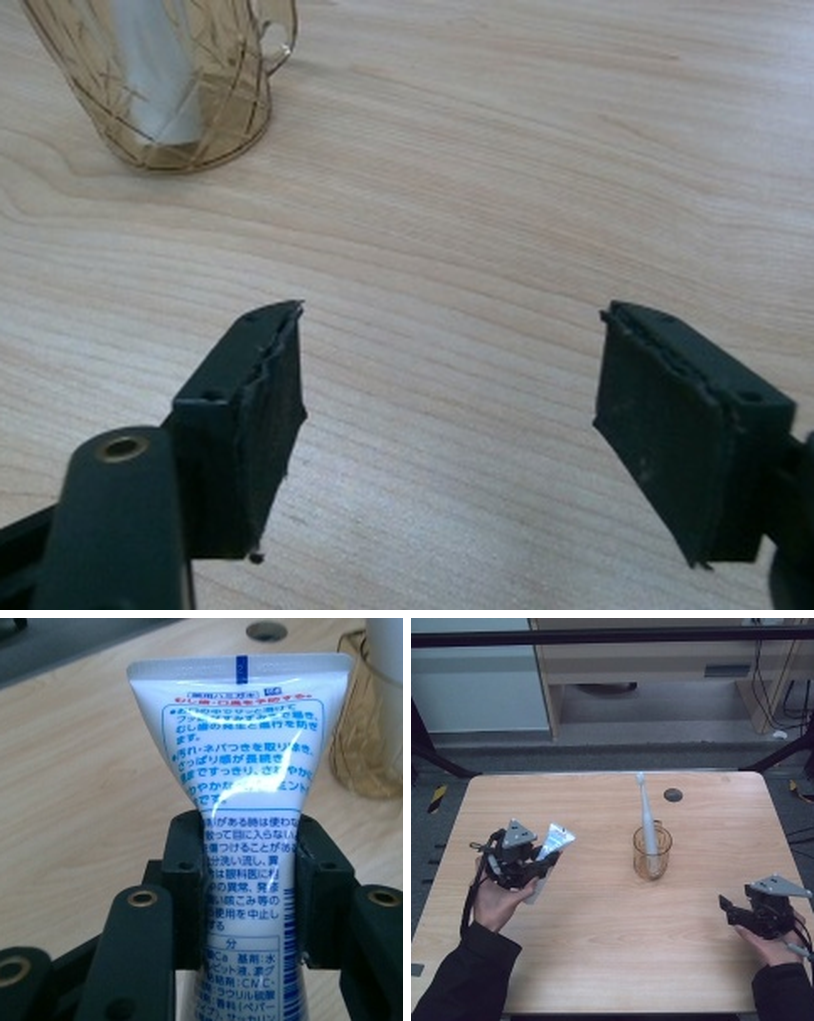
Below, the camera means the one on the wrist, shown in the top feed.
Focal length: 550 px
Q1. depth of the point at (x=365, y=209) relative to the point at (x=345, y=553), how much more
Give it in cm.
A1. 6.8 cm

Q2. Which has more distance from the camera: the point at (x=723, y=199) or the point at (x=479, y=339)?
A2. the point at (x=723, y=199)

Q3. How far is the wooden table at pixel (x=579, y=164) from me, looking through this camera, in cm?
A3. 21.4 cm

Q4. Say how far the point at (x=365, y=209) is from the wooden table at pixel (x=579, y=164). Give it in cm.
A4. 8.5 cm

